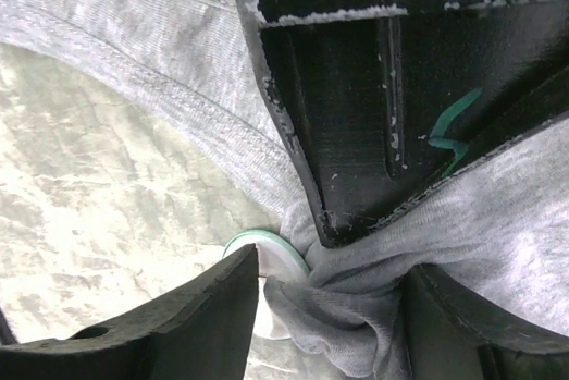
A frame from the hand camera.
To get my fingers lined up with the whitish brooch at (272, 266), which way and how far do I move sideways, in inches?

0.8 inches left

